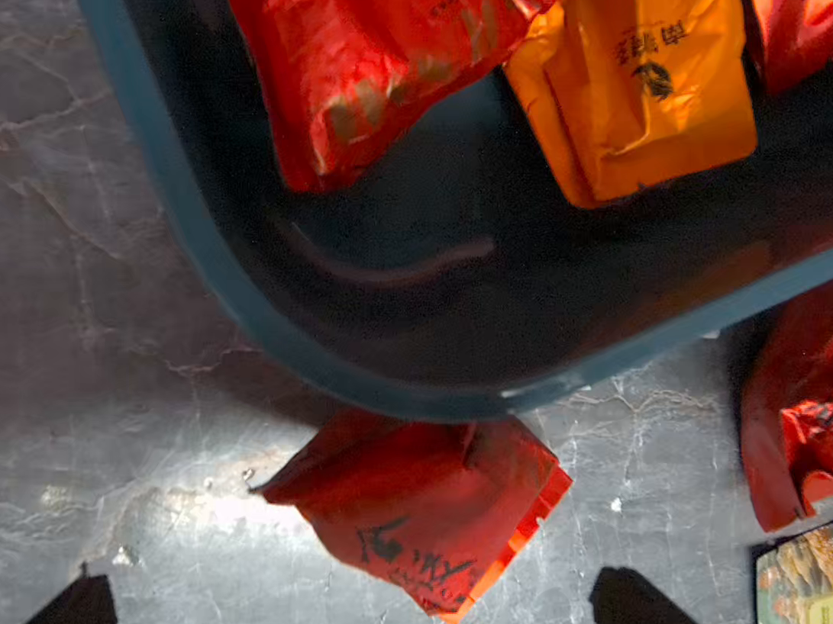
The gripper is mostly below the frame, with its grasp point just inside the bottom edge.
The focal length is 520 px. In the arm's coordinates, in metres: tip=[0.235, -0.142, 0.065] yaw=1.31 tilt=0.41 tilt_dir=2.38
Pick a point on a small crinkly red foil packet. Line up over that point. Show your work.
Small crinkly red foil packet: pixel (420, 510)
Going straight down, the gripper lands at: (343, 554)
Offset right in the image ≈ 0.014 m
Offset up in the image ≈ 0.011 m
Image right, in the arm's axes = (cos(yaw), sin(yaw)) = (cos(1.31), sin(1.31)) = (0.258, 0.966)
Image up, in the arm's axes = (-sin(yaw), cos(yaw)) = (-0.966, 0.258)
Move = offset right * image right + offset up * image up = 0.014 * (0.258, 0.966) + 0.011 * (-0.966, 0.258) = (-0.007, 0.016) m
New position = tip + move = (0.235, -0.142) + (-0.007, 0.016) = (0.228, -0.126) m
Length of the move = sqrt((-0.007)^2 + 0.016^2) = 0.017 m
Already lined up (within 0.02 m)? 0.017 < 0.02, so yes
